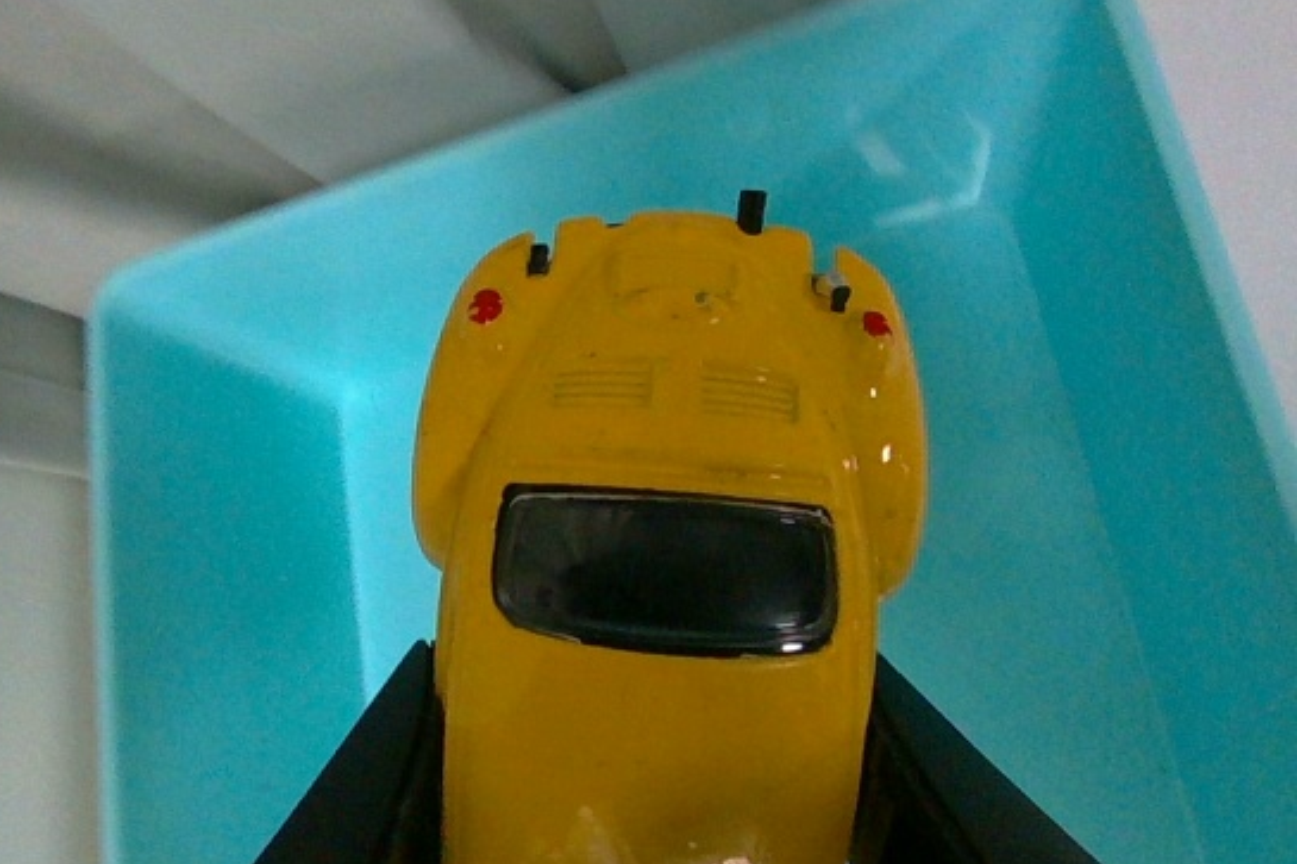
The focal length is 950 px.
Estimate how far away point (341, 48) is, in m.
0.22
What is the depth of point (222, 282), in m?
0.24
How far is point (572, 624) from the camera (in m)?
0.07
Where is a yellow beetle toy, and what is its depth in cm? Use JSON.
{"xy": [660, 624], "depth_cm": 7.3}
